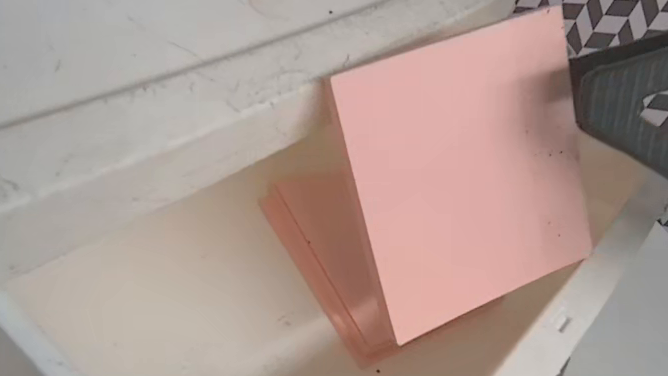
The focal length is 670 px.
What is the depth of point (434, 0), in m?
0.237
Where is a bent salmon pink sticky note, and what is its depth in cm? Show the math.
Location: (455, 115)
Endpoints: (387, 58), (500, 295)
Apparent size = sqrt((500 - 387)^2 + (295 - 58)^2) = 263 px
Physical size ≈ 7.7 cm
Depth = focal length * physical size / apparent size = 670 * 7.7 / 263 = 19.6 cm
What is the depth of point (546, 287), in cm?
21.9
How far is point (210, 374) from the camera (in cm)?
22.3
